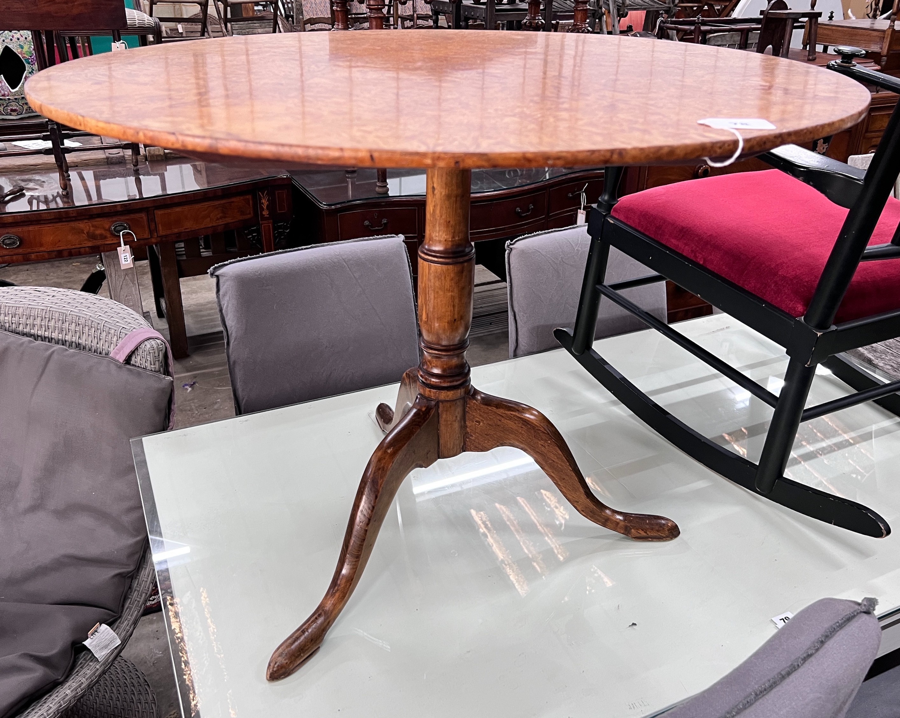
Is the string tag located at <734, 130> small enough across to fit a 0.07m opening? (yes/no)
Yes
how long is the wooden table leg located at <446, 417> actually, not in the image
0.75m
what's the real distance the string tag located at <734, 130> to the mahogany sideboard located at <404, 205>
1.75m
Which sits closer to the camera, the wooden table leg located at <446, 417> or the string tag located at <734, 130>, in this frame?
The string tag
